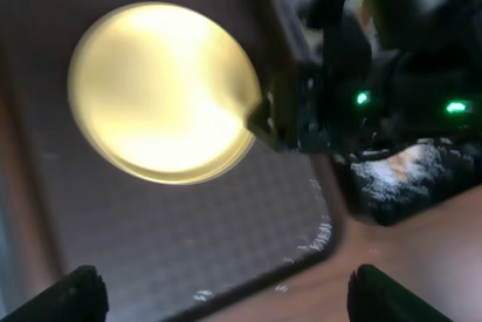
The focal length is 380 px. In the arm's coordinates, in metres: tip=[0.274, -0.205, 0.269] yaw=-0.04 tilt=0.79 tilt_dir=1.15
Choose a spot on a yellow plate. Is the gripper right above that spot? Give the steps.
Yellow plate: at (165, 90)
Where the gripper would land: (114, 260)
Gap right in the image ≈ 0.037 m
Gap up in the image ≈ 0.169 m
Image right, in the arm's axes = (cos(yaw), sin(yaw)) = (cos(-0.04), sin(-0.04)) = (0.999, -0.040)
Image up, in the arm's axes = (-sin(yaw), cos(yaw)) = (0.040, 0.999)
Move = gap right * image right + gap up * image up = 0.037 * (0.999, -0.040) + 0.169 * (0.040, 0.999) = (0.044, 0.167) m
Target = tip + move = (0.274, -0.205) + (0.044, 0.167) = (0.318, -0.038) m
Length of the move = sqrt(0.044^2 + 0.167^2) = 0.173 m
Lined up (within 0.02 m)? 0.173 >= 0.02, so no
